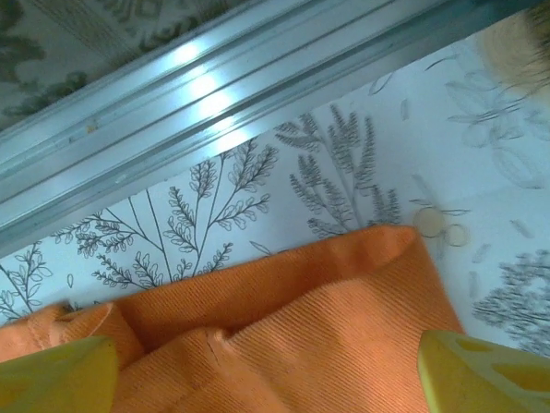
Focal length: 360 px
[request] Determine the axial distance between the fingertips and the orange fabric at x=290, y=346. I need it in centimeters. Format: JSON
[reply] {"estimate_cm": 2.2}
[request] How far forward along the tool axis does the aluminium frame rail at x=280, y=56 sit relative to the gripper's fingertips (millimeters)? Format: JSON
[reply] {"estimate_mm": 91}
